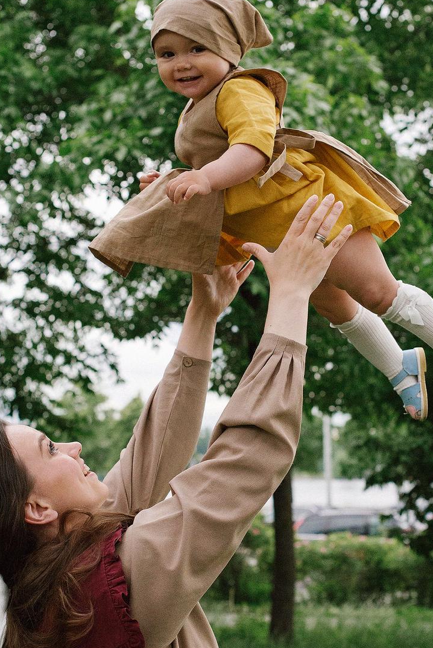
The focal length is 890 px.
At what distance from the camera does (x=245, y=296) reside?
22.1 ft

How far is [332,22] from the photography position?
20.9ft

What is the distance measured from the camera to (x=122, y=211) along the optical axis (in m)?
1.99

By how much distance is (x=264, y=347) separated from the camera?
1.54 meters

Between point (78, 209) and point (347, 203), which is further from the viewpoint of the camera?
point (78, 209)

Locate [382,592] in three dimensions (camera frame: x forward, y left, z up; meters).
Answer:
(12.49, -2.36, -3.83)

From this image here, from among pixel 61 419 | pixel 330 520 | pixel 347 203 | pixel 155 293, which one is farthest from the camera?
pixel 330 520

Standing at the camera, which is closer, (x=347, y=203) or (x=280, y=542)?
(x=347, y=203)

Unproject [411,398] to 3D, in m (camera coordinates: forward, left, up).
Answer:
(2.09, -0.46, -0.18)

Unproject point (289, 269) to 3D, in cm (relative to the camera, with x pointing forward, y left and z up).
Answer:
(162, -13, 10)

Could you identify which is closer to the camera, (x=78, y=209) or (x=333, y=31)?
(x=333, y=31)

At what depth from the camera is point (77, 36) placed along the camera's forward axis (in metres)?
7.04

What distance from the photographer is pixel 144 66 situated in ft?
19.4

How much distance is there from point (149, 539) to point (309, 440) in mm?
26754

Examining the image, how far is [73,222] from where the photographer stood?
26.2 ft

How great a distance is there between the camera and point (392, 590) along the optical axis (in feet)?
40.5

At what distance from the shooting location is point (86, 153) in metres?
5.80

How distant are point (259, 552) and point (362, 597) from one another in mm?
1640

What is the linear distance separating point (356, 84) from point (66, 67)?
2.29 meters

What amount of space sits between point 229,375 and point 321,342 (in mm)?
1869

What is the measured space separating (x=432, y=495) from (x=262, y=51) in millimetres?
3606

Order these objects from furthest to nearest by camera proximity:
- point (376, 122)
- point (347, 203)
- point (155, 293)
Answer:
point (155, 293) > point (376, 122) > point (347, 203)

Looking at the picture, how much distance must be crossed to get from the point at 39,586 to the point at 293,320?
66cm
